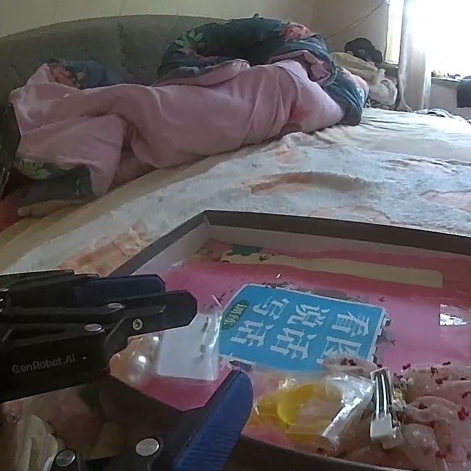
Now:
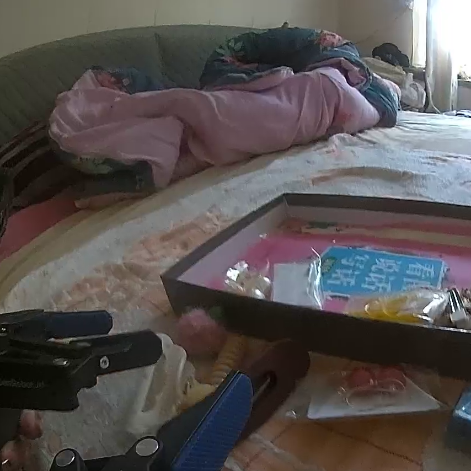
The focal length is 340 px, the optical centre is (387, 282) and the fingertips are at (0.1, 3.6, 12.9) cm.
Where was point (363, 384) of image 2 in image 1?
out of view
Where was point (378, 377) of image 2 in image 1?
out of view
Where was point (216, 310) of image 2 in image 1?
[92, 390]
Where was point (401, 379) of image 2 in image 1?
out of view
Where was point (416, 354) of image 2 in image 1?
out of view
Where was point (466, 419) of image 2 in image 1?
out of view
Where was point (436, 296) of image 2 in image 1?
[352, 394]
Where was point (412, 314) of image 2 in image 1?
[313, 428]
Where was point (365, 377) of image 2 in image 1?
out of view
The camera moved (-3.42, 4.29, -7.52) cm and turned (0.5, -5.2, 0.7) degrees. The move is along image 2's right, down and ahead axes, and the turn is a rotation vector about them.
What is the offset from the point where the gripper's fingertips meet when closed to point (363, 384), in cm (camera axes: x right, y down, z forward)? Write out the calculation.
In image 1: out of view, so can't triangulate
Depth: about 18.1 cm
Right of the camera: about -1.4 cm
Down from the camera: about 5.6 cm
From the fingertips = (right, down, depth) - fingertips = (-1.4, 5.6, 18.1) - (0.1, 3.6, 12.9) = (-1.5, 2.0, 5.2) cm
Between the fingers? no
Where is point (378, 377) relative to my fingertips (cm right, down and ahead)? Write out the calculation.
In image 1: out of view, so can't triangulate
Depth: about 18.4 cm
Right of the camera: about -0.5 cm
Down from the camera: about 5.3 cm
From the fingertips = (right, down, depth) - fingertips = (-0.5, 5.3, 18.4) - (0.1, 3.6, 12.9) = (-0.6, 1.7, 5.5) cm
Between the fingers? no
